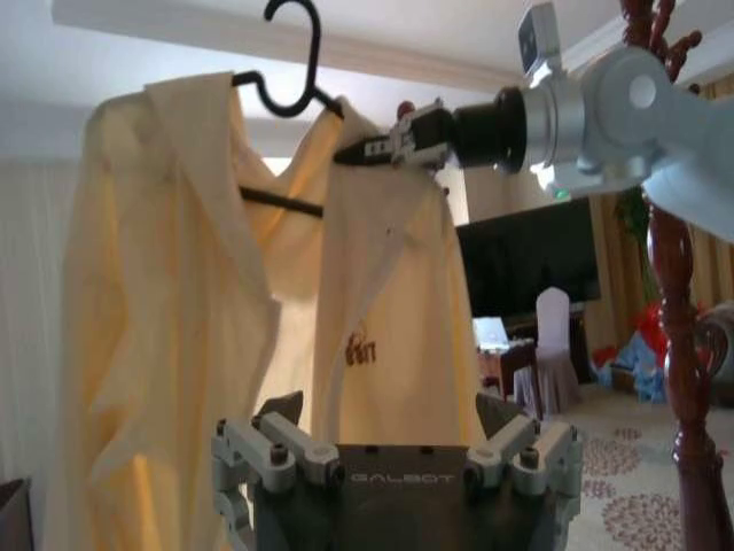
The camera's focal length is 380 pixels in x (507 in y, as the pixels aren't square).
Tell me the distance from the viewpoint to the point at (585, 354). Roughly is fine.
approx. 453 cm
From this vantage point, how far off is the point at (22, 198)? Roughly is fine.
approx. 266 cm
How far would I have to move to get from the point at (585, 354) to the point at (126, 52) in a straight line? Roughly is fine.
approx. 499 cm
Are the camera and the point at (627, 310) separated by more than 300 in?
nope
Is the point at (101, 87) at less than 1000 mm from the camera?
nope
